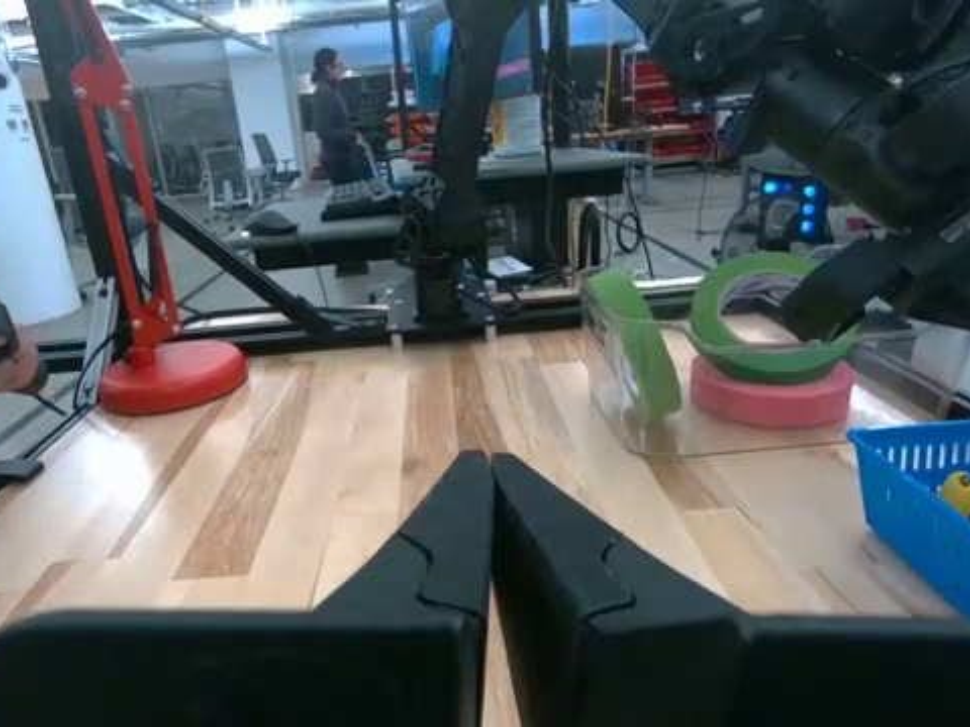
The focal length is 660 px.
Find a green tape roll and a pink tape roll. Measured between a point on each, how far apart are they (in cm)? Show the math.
Green tape roll: at (657, 390), depth: about 46.4 cm
Pink tape roll: at (764, 404), depth: about 49.0 cm
Difference in the image plane: about 9.0 cm
Depth difference = 49.0 - 46.4 = 2.6 cm
Straight-line distance = sqrt(difference in the image plane^2 + depth difference^2) = sqrt(9.0^2 + 2.6^2) = 9.4 cm
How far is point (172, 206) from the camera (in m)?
0.707
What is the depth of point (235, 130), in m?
4.125
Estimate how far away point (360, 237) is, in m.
1.176
